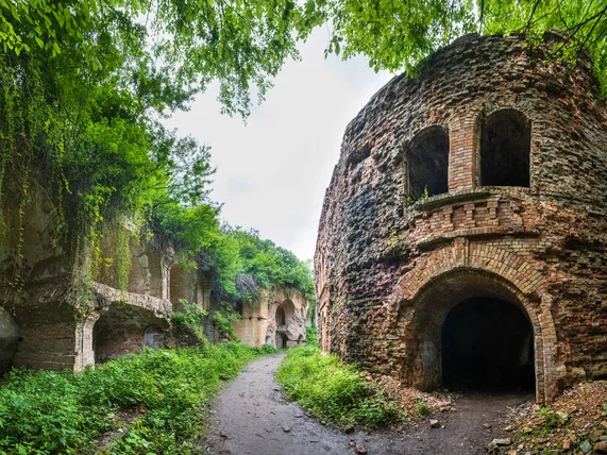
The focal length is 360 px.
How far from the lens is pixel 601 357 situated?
20.3 feet

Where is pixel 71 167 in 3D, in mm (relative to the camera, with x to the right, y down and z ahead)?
(-5500, -1423, 8523)

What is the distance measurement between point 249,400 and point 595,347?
740 centimetres

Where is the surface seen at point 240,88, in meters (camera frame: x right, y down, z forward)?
(-1.22, -2.69, 6.98)

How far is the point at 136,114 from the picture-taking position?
9.35 m

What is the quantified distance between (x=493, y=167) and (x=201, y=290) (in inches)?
570

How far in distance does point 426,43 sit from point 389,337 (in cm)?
587

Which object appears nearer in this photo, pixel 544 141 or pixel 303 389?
pixel 544 141

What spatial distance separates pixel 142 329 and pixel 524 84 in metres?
14.1

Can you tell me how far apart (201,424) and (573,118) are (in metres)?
9.58

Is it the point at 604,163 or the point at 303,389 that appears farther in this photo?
the point at 303,389

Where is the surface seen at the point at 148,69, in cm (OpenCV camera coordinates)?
(-344, -350, 797)

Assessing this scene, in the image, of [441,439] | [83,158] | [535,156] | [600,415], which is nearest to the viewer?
[600,415]

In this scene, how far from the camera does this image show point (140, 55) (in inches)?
235

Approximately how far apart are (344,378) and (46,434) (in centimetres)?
532

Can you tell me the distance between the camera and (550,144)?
7116 mm

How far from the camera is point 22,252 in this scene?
937 centimetres

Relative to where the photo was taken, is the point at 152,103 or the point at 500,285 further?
the point at 152,103

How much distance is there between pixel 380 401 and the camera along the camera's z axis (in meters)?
6.97

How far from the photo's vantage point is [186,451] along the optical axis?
547 cm

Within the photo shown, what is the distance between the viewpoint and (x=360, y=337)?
331 inches

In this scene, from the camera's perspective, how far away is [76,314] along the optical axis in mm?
9146

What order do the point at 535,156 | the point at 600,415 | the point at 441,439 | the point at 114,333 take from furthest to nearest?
the point at 114,333, the point at 535,156, the point at 441,439, the point at 600,415
